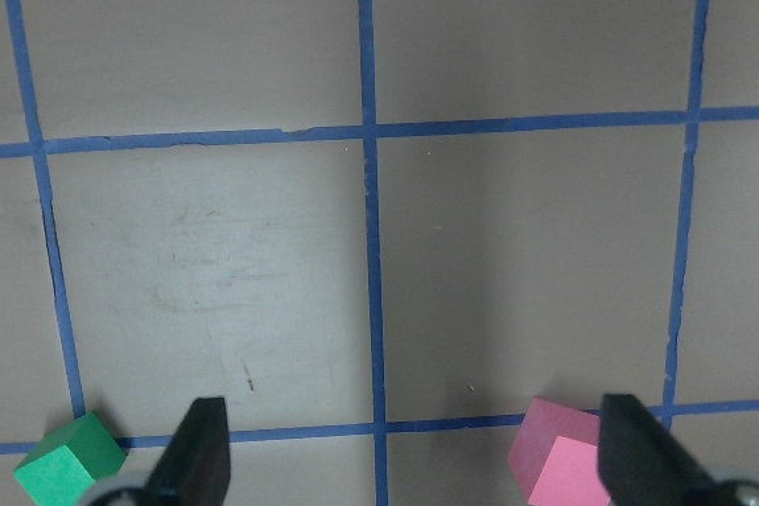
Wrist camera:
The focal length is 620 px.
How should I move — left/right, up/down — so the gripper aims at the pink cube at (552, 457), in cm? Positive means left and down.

(-11.7, 16.5)

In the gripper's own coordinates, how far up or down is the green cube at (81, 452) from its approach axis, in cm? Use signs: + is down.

16.5

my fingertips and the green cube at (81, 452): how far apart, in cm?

39.0

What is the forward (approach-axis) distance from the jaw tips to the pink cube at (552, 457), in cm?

26.7

